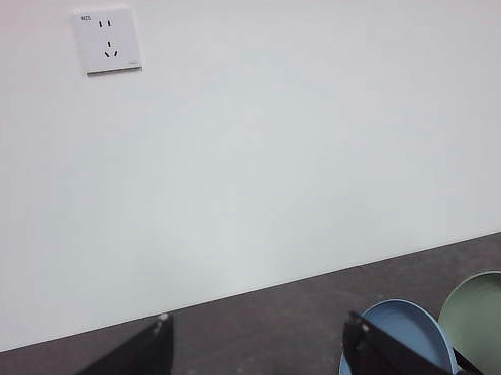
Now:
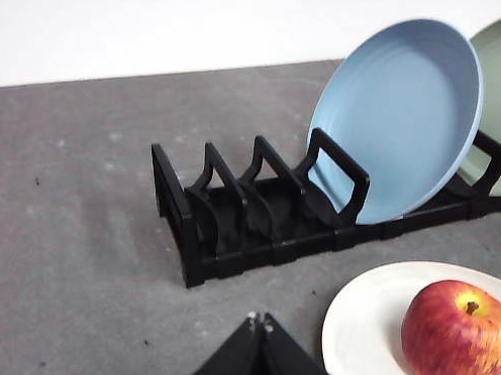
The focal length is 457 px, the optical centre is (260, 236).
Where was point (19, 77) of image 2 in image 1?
[119, 318]
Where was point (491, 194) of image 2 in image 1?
out of view
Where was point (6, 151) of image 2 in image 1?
out of view
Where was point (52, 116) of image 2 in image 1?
hidden
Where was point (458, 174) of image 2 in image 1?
out of view
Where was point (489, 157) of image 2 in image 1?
out of view
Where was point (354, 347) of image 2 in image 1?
out of view
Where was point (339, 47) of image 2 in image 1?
[365, 253]
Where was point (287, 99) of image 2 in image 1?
[324, 316]
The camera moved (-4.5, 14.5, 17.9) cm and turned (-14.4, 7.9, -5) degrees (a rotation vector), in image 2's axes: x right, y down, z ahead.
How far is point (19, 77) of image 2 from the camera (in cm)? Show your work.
In image 1: (119, 318)
Lens distortion: small
Without the rotation = (119, 318) rotated by (14.4, -7.9, 5) degrees = (46, 187)
Shift in y = 187 - 77 = 110 px
Pixels from centre = 187 - 236 = -49 px
Depth = (focal length * move down - pixels from centre * move ahead) / shift = (457 * 14.5 - (-49) * 17.9) / 110 = (6626.5 - (-877.1)) / 110 = 7503.6 / 110 = 68.2 cm
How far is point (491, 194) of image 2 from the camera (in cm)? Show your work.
In image 1: out of view, so can't triangulate
Estimated depth ≈ 48.0 cm
